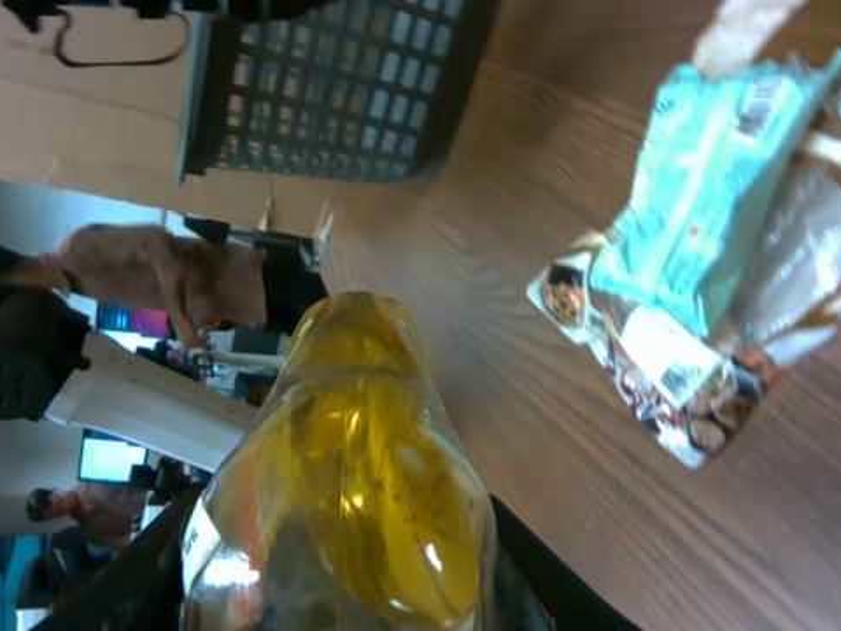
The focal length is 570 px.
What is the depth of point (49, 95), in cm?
87.7
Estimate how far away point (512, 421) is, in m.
0.468
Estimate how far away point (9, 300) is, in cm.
39.2
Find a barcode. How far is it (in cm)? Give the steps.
Location: (756, 113)
Edges: (744, 134), (776, 78)
Size in pixels = sqrt((776 - 744)^2 + (134 - 78)^2) = 64 px
True size ≈ 2.8 cm
Distance = focal length * true size / size in pixels = 570 * 2.8 / 64 = 24.9 cm
